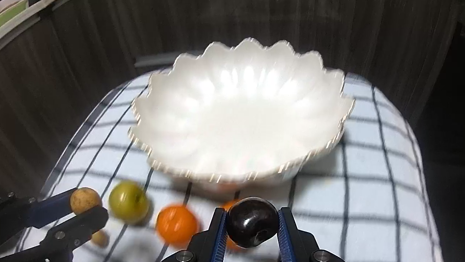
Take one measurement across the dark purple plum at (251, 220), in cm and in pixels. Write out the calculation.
True span ≈ 2.6 cm
Opposite edges: (239, 200), (264, 242)
Apparent span = √((264 - 239)² + (242 - 200)²) = 49 px
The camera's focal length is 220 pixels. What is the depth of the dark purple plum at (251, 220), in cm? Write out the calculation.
Distance from the camera = focal length · true span / apparent span = 220 · 2.6 / 49 = 11.7 cm
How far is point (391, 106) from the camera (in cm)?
33.1
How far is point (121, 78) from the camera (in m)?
0.712
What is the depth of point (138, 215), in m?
0.212
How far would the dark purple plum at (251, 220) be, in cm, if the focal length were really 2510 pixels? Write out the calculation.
Distance from the camera = focal length · true span / apparent span = 2510 · 2.6 / 49 = 133.2 cm
